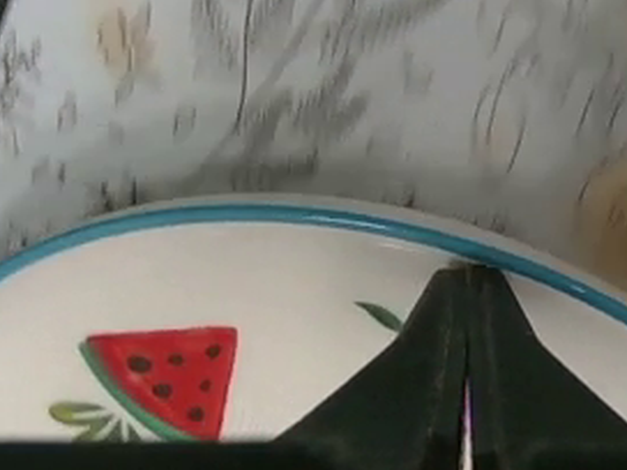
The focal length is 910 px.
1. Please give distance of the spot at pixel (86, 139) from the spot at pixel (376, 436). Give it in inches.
4.4 inches
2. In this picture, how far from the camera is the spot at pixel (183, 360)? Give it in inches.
7.4 inches
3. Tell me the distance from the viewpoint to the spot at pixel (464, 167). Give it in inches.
6.0 inches
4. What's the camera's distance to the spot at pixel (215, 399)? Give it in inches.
7.6 inches
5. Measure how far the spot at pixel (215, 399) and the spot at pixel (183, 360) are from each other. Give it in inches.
0.4 inches
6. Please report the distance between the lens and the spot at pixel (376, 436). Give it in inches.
3.2 inches
